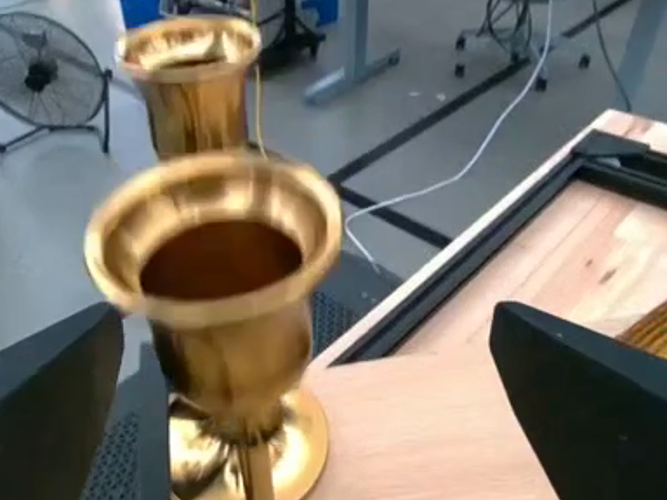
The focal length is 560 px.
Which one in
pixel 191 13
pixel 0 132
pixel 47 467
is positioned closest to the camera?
pixel 47 467

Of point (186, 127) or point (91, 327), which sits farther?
point (186, 127)

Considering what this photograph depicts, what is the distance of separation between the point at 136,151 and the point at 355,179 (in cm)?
95.7

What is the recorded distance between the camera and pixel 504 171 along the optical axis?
225.6cm

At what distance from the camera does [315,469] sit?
21.1 cm

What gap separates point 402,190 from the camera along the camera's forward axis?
85.13 inches

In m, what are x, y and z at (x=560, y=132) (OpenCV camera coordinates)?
(0.938, -0.493, 2.471)

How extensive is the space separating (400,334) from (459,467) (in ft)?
0.753

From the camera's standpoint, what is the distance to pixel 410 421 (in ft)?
0.769

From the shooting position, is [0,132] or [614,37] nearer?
[0,132]

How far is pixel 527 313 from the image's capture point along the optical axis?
0.333ft

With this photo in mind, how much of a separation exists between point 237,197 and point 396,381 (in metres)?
0.176

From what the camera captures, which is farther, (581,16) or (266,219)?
(581,16)

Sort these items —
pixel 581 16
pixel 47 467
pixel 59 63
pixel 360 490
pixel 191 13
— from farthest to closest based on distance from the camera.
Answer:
pixel 581 16 > pixel 191 13 > pixel 59 63 > pixel 360 490 > pixel 47 467

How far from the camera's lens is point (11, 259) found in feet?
5.888

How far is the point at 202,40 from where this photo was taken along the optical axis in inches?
4.94

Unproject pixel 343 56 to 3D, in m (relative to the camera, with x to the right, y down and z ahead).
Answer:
(0.047, -1.075, 3.125)

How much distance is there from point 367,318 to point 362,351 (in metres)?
0.049

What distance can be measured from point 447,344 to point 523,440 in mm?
230

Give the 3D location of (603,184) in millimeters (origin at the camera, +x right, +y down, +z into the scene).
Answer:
(280, -69, 626)

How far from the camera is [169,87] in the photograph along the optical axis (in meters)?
0.115

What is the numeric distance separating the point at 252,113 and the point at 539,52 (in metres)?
1.539

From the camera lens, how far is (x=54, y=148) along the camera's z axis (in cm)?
236.0
